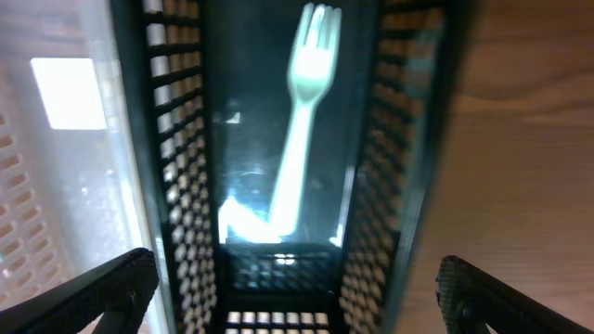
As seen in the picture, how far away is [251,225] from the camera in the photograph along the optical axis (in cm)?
23.6

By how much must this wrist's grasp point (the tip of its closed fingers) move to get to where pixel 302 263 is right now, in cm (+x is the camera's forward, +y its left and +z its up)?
(15.8, -0.7, -4.8)

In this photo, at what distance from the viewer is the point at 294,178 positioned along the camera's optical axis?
0.732 feet

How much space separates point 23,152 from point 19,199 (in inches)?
1.20

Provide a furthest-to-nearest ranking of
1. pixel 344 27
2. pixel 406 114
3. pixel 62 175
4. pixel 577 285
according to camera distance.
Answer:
1. pixel 577 285
2. pixel 62 175
3. pixel 344 27
4. pixel 406 114

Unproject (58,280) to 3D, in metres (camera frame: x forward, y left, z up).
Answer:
(0.236, 0.187, -0.091)

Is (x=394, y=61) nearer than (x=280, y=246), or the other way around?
(x=394, y=61)

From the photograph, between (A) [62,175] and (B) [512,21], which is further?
(A) [62,175]

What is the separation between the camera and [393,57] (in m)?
0.158

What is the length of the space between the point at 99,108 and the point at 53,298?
0.167m

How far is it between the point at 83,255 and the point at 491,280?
0.929ft

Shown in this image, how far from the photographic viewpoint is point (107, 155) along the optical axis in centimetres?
21.2

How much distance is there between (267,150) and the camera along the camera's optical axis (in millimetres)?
214

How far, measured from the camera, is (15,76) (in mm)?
185

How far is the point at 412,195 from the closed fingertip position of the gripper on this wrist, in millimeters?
74

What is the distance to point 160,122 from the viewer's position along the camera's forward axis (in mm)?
132

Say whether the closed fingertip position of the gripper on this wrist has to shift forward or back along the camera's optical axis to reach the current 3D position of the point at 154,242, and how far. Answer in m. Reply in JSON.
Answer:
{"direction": "forward", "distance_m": 0.044}

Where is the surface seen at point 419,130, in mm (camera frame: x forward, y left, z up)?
(134, -56, 16)

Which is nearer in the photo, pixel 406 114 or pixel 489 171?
pixel 406 114

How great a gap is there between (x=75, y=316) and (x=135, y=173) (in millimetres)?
72

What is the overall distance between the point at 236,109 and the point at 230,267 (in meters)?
0.133

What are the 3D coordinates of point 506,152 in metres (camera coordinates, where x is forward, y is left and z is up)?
(0.225, -0.160, 0.010)

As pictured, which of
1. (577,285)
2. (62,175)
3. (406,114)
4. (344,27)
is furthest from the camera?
(577,285)

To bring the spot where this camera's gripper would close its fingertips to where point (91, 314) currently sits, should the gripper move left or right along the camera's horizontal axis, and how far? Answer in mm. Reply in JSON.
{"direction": "left", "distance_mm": 46}

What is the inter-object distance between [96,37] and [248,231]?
16.5 centimetres

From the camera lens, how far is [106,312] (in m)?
0.075

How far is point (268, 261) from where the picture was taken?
0.821ft
